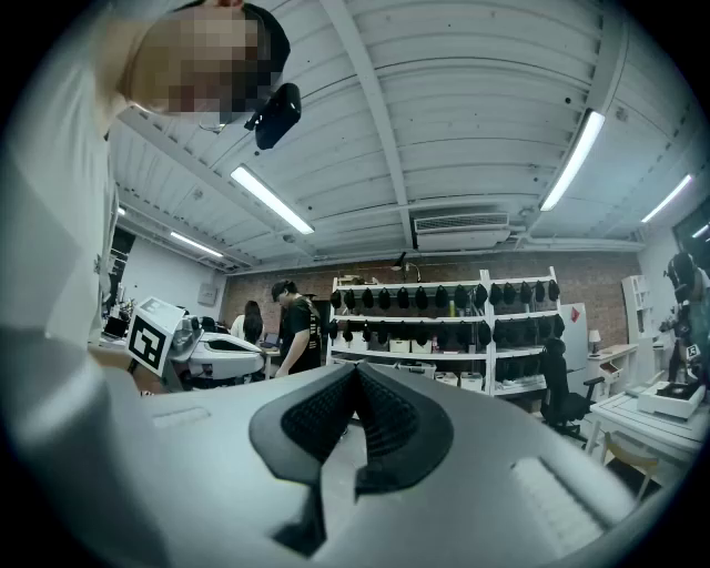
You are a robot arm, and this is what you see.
How distant is the surface at column 450, row 259 from the surface at column 283, row 269? A rough figure will do. Answer: I get 3.5 m.
Find which of the surface at column 492, row 310 and the surface at column 283, row 269 lies farther from the camera. Answer: Probably the surface at column 283, row 269.
Does the surface at column 379, row 282 lie beyond 7 m of the camera? (Y/N) Answer: N
Tell me the distance between the camera and the surface at column 326, row 306. A rough figure will do. Answer: The camera is 2.6 m from the surface at column 326, row 306.
What distance is the surface at column 262, row 152 from the camera at? A rough figure will do. Answer: About 1.3 m from the camera.
From where this photo was taken, how far away is the surface at column 322, row 140? A rough figure will do. Answer: Maybe 1.2 m.
